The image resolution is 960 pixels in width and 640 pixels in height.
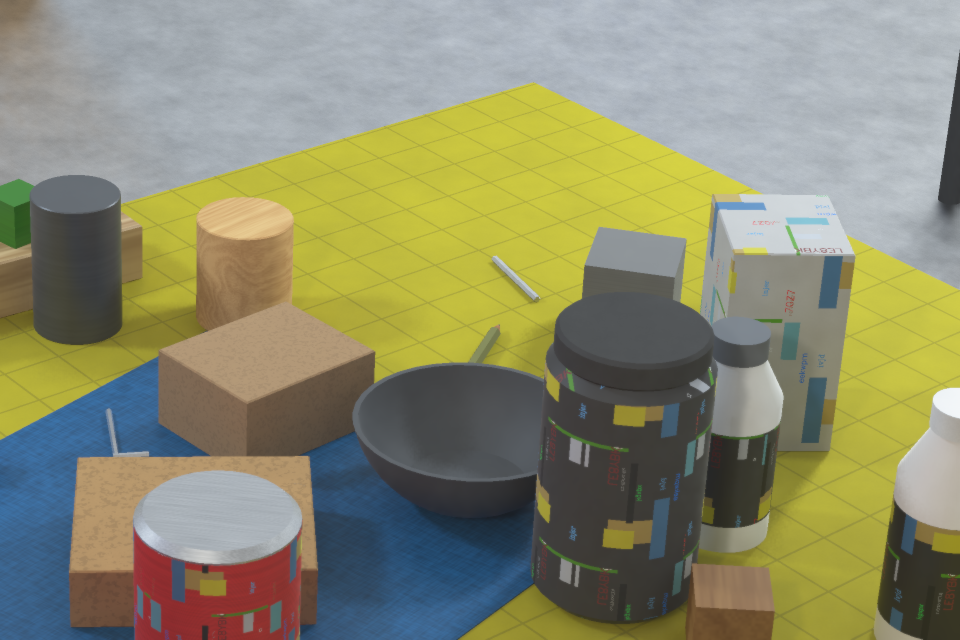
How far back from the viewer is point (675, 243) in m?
1.54

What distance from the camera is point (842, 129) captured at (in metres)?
3.36

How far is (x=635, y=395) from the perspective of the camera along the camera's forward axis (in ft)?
4.01

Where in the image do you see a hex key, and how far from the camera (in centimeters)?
(114, 439), 140.9 centimeters

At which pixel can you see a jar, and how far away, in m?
[623,456], 1.234 m

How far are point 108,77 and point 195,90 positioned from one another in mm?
118

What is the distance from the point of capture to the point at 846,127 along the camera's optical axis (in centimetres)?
336.7

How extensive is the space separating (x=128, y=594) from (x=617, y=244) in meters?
0.42

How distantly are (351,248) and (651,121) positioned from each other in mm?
1756

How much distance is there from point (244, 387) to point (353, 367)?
0.219 feet

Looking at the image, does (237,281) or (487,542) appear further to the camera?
(237,281)

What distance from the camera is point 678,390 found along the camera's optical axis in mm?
1228

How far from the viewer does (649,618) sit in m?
1.28

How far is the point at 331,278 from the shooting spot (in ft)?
5.24

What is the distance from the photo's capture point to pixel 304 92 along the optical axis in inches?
132.92

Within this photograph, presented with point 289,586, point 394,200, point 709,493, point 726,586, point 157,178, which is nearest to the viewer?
point 289,586

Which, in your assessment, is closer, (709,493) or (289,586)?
(289,586)

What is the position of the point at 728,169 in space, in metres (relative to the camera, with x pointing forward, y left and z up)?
(3.234, -0.306, 0.185)

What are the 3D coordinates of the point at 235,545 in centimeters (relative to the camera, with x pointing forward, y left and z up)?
(112.9, 10.5, -9.7)
